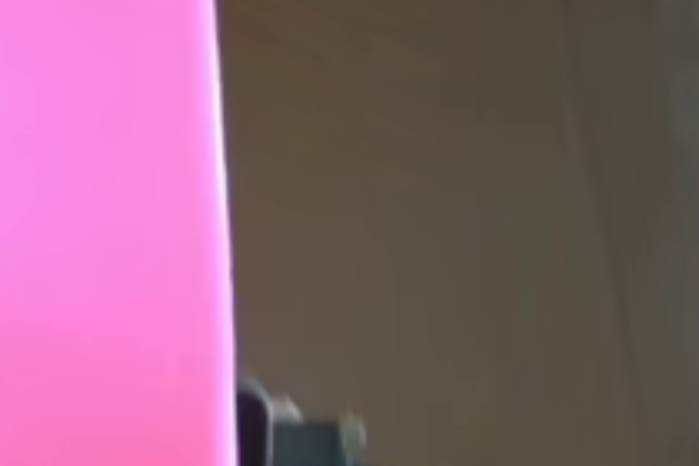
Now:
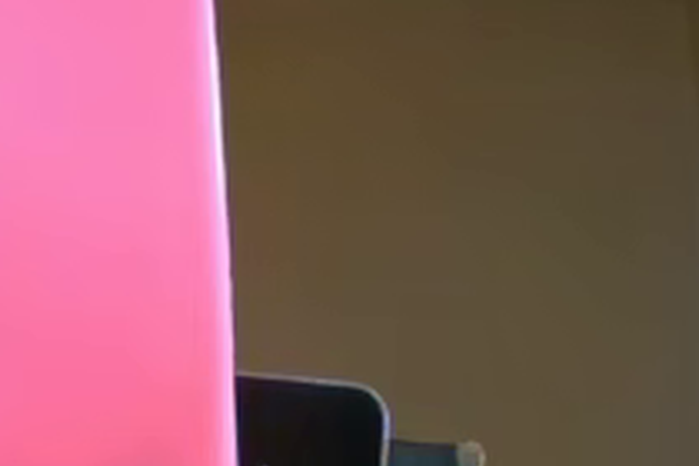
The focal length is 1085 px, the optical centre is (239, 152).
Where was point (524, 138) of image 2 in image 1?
[395, 38]
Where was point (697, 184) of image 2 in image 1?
[561, 66]
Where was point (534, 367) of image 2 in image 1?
[423, 257]
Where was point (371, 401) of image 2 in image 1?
moved
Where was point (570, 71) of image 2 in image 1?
out of view
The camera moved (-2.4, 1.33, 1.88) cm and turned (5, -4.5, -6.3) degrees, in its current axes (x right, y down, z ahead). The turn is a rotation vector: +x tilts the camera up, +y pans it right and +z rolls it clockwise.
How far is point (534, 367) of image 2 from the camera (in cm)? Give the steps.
In image 1: (423, 257)
Lens distortion: small
With the camera's turn undone = (423, 257) rotated by (-5, 4.5, 6.3) degrees = (497, 381)
Parallax in x = 497 - 534 = -37 px
Pixels from centre = 497 - 239 = 258 px
Depth = (focal length * move right - pixels from centre * move ahead) / parallax = (1085 * (-2.4) - 258 * 1.88) / (-37) = (-2604 - 485.04) / (-37) = -3089.04 / (-37) = 83.5 cm
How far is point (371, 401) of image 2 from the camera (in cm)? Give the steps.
In image 1: it moved, so can't triangulate
Depth ~ 20.5 cm
